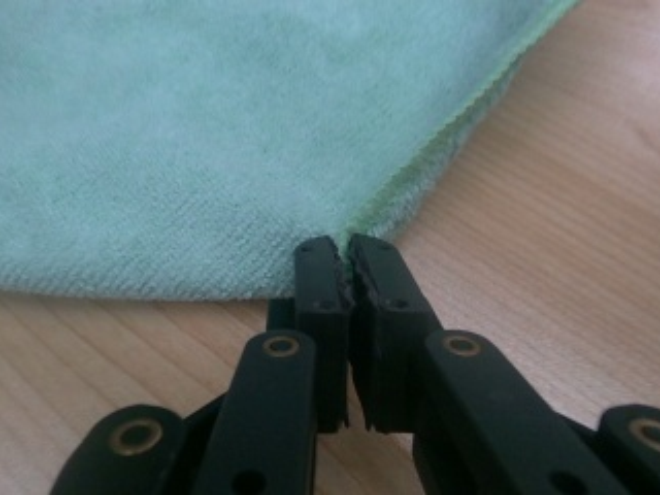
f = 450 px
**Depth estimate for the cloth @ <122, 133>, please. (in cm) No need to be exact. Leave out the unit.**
12

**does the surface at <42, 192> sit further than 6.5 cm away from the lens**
Yes.

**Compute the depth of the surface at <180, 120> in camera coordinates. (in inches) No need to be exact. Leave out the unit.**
5

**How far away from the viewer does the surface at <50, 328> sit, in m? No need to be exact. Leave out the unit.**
0.12

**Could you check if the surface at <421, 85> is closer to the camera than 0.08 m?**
No.

